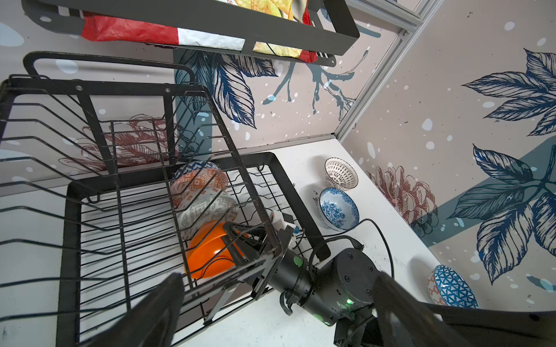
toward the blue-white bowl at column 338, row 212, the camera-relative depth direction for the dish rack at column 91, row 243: farther
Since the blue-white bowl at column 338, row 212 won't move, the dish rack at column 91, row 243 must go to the right in the image to meet it.
